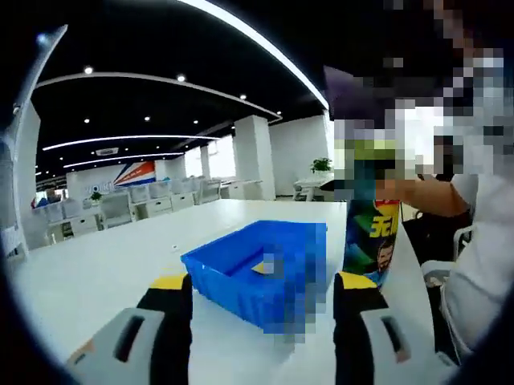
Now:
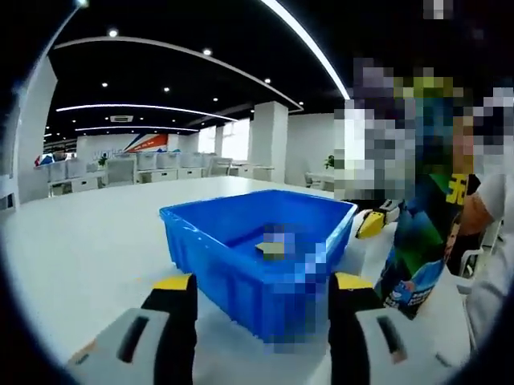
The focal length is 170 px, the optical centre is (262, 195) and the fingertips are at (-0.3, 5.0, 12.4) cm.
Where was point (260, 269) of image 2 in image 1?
[256, 287]
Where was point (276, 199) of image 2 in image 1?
[266, 227]
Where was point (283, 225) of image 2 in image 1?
[274, 248]
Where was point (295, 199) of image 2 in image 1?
[280, 226]
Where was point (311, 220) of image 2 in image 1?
[295, 241]
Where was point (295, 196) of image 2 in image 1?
[281, 223]
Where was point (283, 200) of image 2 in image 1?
[271, 228]
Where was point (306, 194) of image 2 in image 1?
[289, 220]
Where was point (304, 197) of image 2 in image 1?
[288, 224]
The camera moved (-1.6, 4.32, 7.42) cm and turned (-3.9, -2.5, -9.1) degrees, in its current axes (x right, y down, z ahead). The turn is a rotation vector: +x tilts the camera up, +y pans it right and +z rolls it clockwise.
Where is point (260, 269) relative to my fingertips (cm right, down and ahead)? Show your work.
Match in image 1: (256, 287)
Lens distortion: too large to triangulate
Estimated depth ≈ 8.4 cm
Right of the camera ≈ -0.1 cm
Down from the camera ≈ 3.9 cm
From the fingertips = (right, down, depth) - fingertips = (-0.1, 3.9, 8.4) - (-0.3, 5.0, 12.4) = (0.2, -1.1, -4.0) cm
Between the fingers? maybe
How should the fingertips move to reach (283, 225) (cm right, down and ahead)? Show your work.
Match in image 1: (274, 248)
Lens distortion: too large to triangulate
Estimated depth ≈ 31.4 cm
Right of the camera = (x - centre x) * depth / focal length = (283 - 262) * 31.4 / 170 = 3.9 cm
Down from the camera = (y - centre y) * depth / focal length = (225 - 195) * 31.4 / 170 = 5.5 cm
From the fingertips = (right, down, depth) - fingertips = (3.9, 5.5, 31.4) - (-0.3, 5.0, 12.4) = (4.2, 0.5, 19.0) cm
Between the fingers? no
